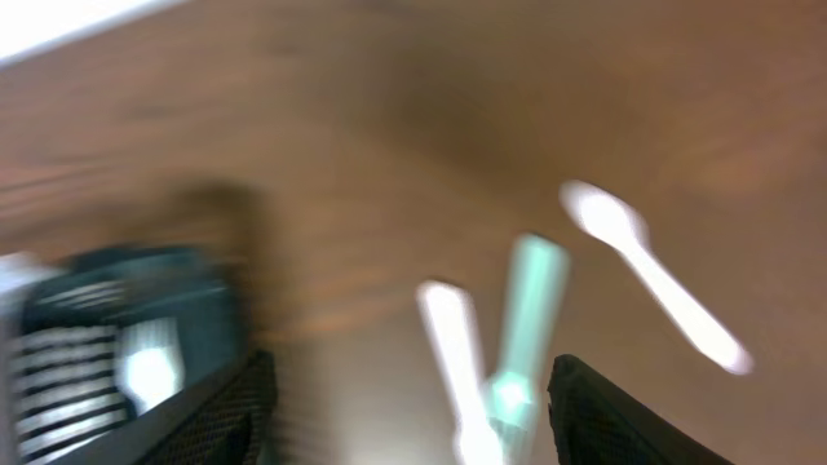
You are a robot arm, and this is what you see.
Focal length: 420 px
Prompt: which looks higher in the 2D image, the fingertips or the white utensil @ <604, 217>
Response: the white utensil @ <604, 217>

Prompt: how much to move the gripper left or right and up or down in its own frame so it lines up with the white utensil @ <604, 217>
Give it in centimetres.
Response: right: 15.0 cm, then down: 5.5 cm

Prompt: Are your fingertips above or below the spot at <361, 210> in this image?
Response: below

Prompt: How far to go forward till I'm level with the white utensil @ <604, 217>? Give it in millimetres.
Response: approximately 230 mm

